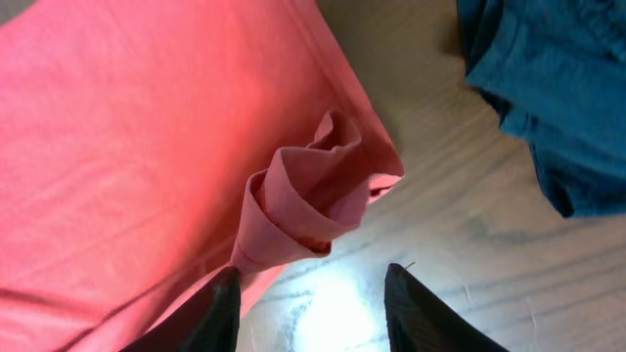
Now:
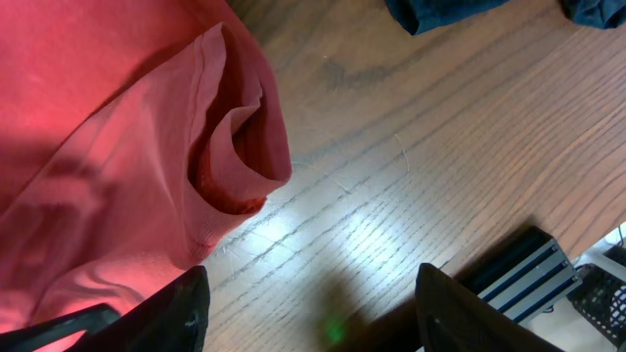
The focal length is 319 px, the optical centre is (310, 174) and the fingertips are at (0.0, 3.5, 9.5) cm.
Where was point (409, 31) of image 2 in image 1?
[560, 212]
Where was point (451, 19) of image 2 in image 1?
[607, 212]
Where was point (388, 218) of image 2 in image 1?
out of view
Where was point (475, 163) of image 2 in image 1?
out of view
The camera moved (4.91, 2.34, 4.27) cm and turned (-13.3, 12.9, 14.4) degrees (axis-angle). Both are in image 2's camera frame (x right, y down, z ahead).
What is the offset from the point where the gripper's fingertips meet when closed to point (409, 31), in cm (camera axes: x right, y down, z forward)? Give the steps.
Match in image 1: (560, 212)
Lens distortion: small
Without the rotation = (560, 212) rotated by (13.3, -12.9, -14.4) degrees = (457, 90)
Parallax in y = 90 - 31 = 59 px
Pixels from centre = 90 - 174 = -84 px
Depth = (focal length · move down - pixels from centre · move ahead) / parallax = (319 · 2.34 - (-84) · 4.27) / 59 = (746.46 - (-358.68)) / 59 = 1105.14 / 59 = 18.7 cm
Right of the camera = (x - centre x) · depth / focal length = (409 - 310) · 18.7 / 319 = 5.8 cm
Down from the camera = (y - centre y) · depth / focal length = (31 - 174) · 18.7 / 319 = -8.4 cm
Offset = (right, down, depth) - fingertips = (5.8, -8.4, 18.7) - (0.0, 3.5, 9.5) = (5.8, -11.9, 9.2) cm
Between the fingers? no
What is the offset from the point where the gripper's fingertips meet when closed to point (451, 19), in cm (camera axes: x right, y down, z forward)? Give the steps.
Match in image 1: (607, 212)
Lens distortion: small
Without the rotation = (607, 212) rotated by (13.3, -12.9, -14.4) degrees = (491, 81)
Parallax in y = 81 - 19 = 62 px
Pixels from centre = 81 - 174 = -93 px
Depth = (focal length · move down - pixels from centre · move ahead) / parallax = (319 · 2.34 - (-93) · 4.27) / 62 = (746.46 - (-397.11)) / 62 = 1143.57 / 62 = 18.4 cm
Right of the camera ≈ 8.3 cm
Down from the camera ≈ -9.1 cm
Offset = (right, down, depth) - fingertips = (8.3, -9.1, 18.4) - (0.0, 3.5, 9.5) = (8.3, -12.6, 8.9) cm
Between the fingers? no
